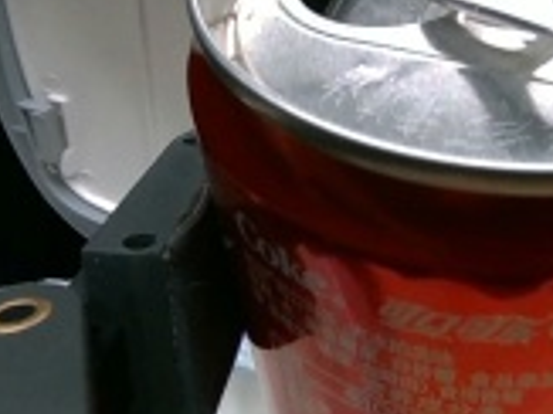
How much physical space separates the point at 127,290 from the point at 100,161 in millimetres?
246

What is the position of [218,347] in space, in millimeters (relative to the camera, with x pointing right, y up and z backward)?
(-6, -16, -86)

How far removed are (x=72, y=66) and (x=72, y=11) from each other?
0.074 feet

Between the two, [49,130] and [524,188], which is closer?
[524,188]

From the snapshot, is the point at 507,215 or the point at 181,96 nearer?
the point at 507,215

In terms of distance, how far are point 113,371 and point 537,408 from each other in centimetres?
4.1

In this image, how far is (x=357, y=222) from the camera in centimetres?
6.1

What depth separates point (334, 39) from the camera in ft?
0.251

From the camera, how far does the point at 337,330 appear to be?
6.9cm

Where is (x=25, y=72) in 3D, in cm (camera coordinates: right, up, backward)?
(-9.4, 5.2, -29.9)

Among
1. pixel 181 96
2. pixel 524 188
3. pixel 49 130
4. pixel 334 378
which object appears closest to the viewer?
pixel 524 188

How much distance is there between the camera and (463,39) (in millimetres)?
74

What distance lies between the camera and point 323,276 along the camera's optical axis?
0.066m

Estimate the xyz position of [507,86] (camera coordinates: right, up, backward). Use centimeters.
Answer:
(2.2, 1.2, -6.8)

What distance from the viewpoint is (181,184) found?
0.286 feet

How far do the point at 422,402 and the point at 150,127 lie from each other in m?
0.238

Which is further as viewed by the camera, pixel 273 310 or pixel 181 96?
pixel 181 96

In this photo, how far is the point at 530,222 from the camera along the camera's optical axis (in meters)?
0.058

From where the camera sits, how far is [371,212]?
61mm

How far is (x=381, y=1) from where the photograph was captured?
0.269 ft

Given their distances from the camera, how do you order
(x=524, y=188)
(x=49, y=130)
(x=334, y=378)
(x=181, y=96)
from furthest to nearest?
1. (x=49, y=130)
2. (x=181, y=96)
3. (x=334, y=378)
4. (x=524, y=188)

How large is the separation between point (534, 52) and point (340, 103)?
2.1cm

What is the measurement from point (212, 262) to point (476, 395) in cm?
3.3
